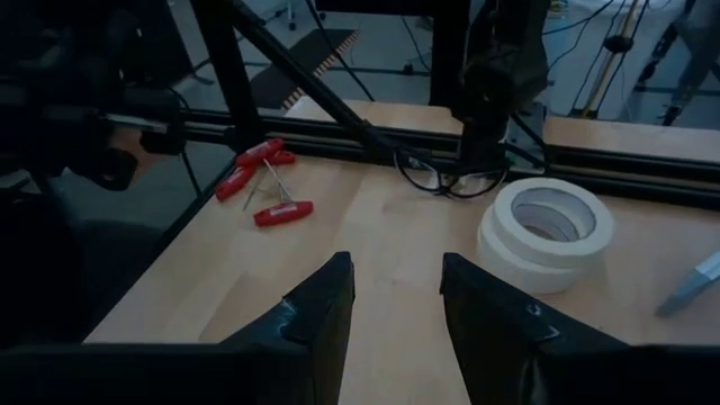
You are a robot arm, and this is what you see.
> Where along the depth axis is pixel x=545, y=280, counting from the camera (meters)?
It's about 0.349 m away.
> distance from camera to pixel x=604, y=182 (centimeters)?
Roughly 46.1 cm.
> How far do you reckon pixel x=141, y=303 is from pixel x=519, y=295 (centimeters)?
Roughly 43.9 cm.
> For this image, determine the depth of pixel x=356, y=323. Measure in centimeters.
Depth: 36.3 cm.
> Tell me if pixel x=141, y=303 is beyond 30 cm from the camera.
Yes.
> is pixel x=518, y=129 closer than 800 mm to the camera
Yes.
